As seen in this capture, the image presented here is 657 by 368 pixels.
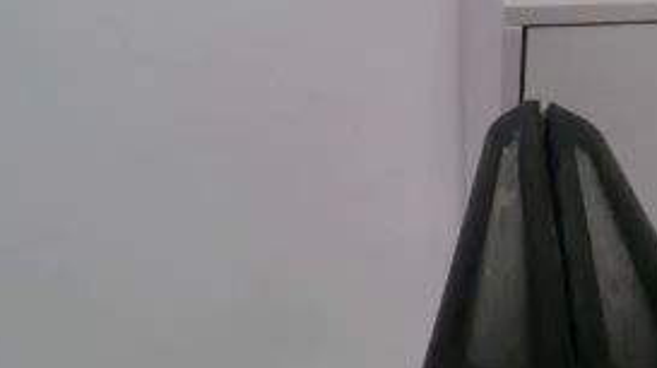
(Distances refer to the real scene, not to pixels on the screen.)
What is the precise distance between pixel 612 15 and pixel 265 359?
647mm

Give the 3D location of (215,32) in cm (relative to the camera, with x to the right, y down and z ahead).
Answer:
(-8.5, -11.7, 62.7)

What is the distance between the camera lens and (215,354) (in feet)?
2.87

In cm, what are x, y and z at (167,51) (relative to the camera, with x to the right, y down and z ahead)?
(-12.2, -10.3, 64.0)

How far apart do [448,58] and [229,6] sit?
6.79 inches

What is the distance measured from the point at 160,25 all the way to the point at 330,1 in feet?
0.43

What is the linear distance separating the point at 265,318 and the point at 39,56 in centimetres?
33.7

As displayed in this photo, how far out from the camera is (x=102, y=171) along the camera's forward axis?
71.8cm

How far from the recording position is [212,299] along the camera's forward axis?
2.681 ft

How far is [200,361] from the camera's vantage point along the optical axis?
88.0cm

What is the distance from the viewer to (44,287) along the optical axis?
81.0 cm

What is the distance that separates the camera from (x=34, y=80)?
66.2 centimetres

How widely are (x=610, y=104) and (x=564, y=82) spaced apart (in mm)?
27

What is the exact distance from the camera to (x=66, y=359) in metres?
0.88

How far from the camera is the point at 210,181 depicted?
2.361ft

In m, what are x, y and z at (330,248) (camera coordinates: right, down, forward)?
(0.004, 0.062, 0.764)

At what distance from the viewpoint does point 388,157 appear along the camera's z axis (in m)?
0.69

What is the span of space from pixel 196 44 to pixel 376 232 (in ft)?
0.79
